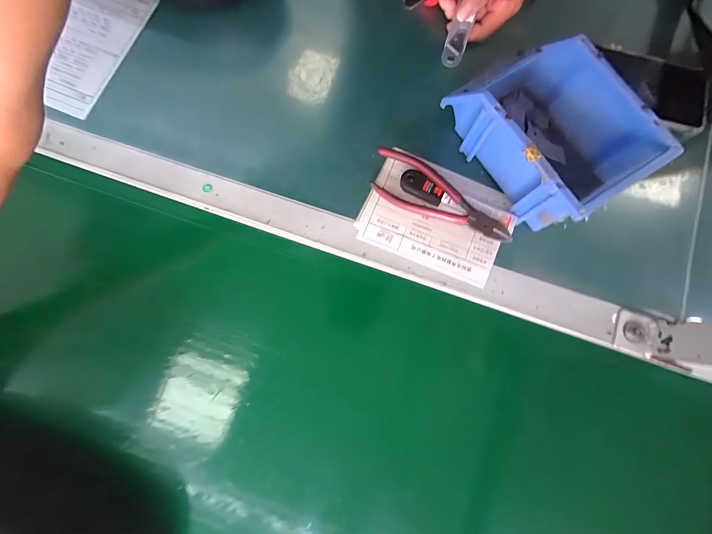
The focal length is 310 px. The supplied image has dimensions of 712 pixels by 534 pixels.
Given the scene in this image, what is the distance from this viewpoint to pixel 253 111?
0.50 metres

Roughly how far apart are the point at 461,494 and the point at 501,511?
0.07m

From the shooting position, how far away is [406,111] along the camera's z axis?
1.306 feet

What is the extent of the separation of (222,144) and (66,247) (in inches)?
9.76

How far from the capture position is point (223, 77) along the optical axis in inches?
18.47

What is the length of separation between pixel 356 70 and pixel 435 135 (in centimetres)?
16.7

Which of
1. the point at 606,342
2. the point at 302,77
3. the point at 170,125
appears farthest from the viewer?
the point at 170,125

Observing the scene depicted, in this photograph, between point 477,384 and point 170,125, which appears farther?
point 477,384

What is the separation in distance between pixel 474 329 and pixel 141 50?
2.455 ft

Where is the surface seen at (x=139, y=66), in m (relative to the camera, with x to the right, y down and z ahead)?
(-0.281, -0.260, 0.403)

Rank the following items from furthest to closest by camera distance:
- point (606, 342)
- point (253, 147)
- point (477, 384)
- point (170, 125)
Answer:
point (477, 384), point (253, 147), point (170, 125), point (606, 342)

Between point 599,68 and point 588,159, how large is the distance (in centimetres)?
8.9

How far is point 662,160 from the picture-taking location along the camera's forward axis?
0.895 ft

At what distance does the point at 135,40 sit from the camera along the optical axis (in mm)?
392

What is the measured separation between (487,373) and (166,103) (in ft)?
2.44

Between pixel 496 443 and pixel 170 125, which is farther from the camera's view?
pixel 496 443

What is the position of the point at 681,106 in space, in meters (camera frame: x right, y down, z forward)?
(0.376, -0.185, 0.359)

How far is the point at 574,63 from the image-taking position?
30.6cm

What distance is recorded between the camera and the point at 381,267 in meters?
0.33

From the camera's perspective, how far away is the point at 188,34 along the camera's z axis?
1.404 feet

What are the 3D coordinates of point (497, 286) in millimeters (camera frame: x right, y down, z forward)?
(150, 21, 329)

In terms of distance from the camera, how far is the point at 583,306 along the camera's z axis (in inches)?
13.21
